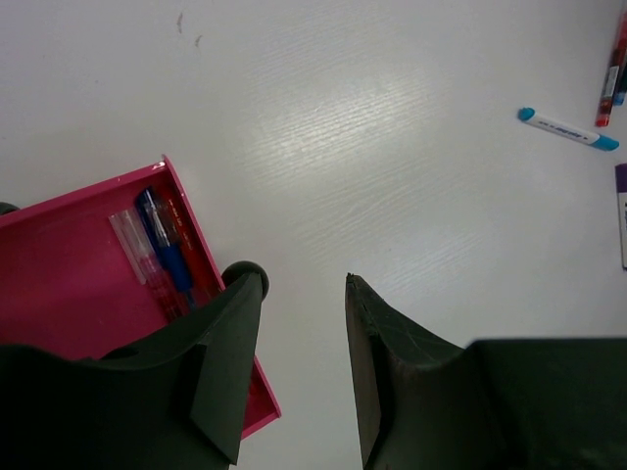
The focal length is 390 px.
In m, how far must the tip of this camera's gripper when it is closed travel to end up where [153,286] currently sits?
0.123

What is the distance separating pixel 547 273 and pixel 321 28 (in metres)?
0.329

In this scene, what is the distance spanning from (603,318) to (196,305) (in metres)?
0.449

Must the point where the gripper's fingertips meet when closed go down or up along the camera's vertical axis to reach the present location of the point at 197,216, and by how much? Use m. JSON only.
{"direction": "up", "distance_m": 0.033}

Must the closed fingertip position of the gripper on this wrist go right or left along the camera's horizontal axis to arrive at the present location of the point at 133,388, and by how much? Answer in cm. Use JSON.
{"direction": "left", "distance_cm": 1.6}

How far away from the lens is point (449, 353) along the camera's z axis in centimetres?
7.2

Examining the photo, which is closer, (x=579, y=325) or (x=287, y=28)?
(x=287, y=28)

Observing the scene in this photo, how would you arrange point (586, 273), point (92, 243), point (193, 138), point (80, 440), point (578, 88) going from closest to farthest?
point (80, 440) → point (92, 243) → point (193, 138) → point (578, 88) → point (586, 273)

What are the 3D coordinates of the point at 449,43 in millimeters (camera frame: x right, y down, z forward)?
(116, -169, 336)

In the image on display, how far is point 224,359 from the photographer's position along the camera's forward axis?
9.1cm

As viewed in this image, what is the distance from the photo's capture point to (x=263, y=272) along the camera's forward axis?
0.782ft

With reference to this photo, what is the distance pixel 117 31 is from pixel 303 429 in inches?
13.91

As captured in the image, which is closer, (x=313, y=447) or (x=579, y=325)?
(x=313, y=447)

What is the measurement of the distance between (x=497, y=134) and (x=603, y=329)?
0.878ft

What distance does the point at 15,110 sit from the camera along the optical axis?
255 mm

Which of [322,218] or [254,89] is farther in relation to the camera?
[322,218]

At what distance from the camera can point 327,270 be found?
0.333 metres

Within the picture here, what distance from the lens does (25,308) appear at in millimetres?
207

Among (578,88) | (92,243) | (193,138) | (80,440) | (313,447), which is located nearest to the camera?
(80,440)

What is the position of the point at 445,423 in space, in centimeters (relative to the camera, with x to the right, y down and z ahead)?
(1.4, 2.1, 4.3)

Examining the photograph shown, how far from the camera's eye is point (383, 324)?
92mm

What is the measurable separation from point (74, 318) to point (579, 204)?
0.460 metres

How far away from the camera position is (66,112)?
26.4cm

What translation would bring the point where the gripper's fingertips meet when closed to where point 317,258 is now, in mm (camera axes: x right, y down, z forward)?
(7, 1, 180)

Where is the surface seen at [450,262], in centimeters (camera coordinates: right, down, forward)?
(12.7, 2.6, 36.6)

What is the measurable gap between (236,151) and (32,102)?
0.455 ft

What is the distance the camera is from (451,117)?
1.135 ft
